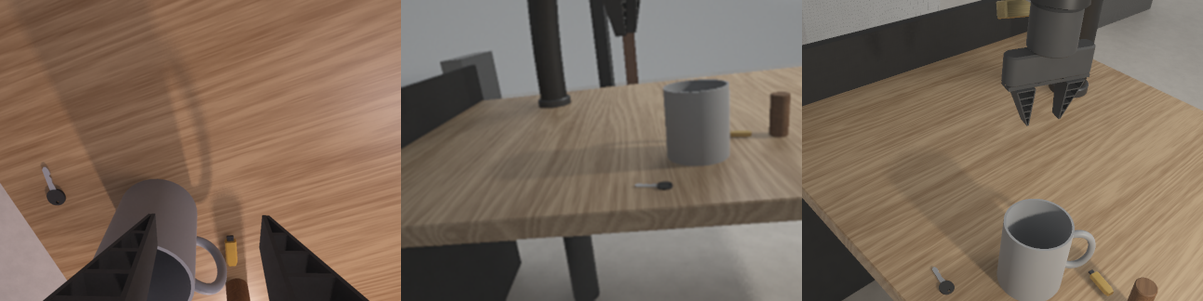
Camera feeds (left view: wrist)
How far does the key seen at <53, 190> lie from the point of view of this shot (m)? Roughly 0.328 meters
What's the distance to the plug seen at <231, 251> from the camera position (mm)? Roughly 352 millimeters
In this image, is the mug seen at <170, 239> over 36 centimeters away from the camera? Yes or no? No
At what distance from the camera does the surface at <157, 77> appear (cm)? Roughly 28.2 centimeters
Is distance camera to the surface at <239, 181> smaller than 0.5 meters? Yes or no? Yes
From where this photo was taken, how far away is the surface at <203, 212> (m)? Roughly 0.341 meters
